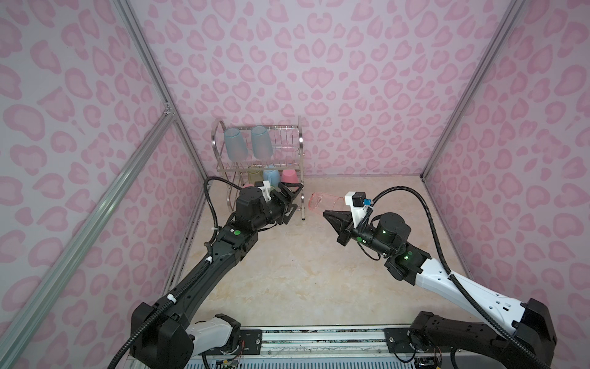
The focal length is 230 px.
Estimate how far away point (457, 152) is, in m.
1.023
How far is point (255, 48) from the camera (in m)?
0.810
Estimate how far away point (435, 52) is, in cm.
82.0
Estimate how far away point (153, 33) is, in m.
0.762
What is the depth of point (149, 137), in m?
0.813
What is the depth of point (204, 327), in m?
0.546
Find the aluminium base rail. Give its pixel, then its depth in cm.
(286, 344), 75.1 cm
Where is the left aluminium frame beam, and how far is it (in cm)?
(168, 115), 90.7 cm
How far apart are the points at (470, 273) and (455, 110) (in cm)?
68.2
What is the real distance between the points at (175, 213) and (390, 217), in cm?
90.1
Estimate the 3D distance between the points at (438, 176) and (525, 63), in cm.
55.5
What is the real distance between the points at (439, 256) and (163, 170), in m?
0.996
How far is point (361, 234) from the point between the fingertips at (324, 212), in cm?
12.6
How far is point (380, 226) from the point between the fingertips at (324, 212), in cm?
18.3
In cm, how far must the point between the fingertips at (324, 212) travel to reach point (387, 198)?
18.5
